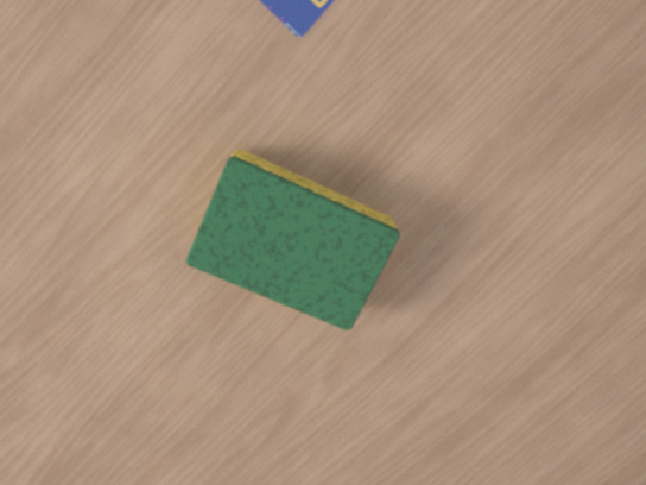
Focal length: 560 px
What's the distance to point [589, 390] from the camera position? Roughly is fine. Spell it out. three hundred sixty millimetres
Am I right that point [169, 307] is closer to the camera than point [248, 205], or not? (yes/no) no
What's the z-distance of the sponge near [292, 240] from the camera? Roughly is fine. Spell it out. two hundred ninety-three millimetres
